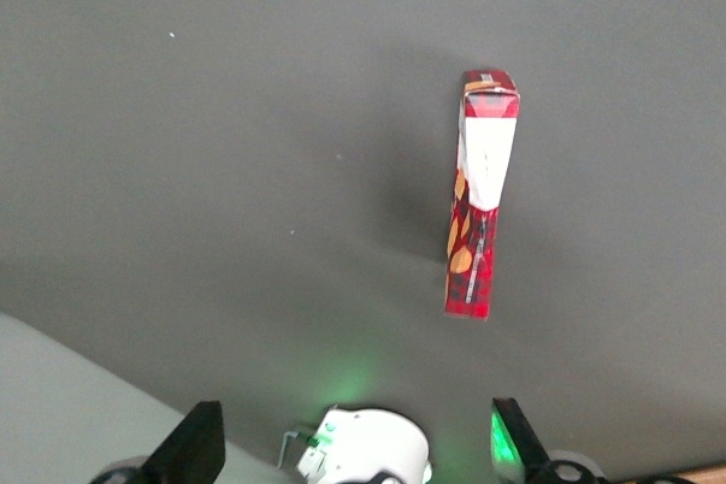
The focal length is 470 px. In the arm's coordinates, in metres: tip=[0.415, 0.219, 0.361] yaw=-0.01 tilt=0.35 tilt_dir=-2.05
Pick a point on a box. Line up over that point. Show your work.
Box: at (490, 95)
Where the gripper would land: (431, 146)
Error right in the image ≈ 0.051 m
Error up in the image ≈ 0.066 m
Image right, in the arm's axes = (cos(yaw), sin(yaw)) = (cos(-0.01), sin(-0.01)) = (1.000, -0.010)
Image up, in the arm's axes = (-sin(yaw), cos(yaw)) = (0.010, 1.000)
Move = error right × image right + error up × image up = 0.051 × (1.000, -0.010) + 0.066 × (0.010, 1.000) = (0.052, 0.065) m
New position = tip + move = (0.415, 0.219) + (0.052, 0.065) = (0.467, 0.284) m
Distance to move = √(0.052² + 0.065²) = 0.083 m
Lined up before moving (within 0.02 m)? 0.083 ≥ 0.02, so no
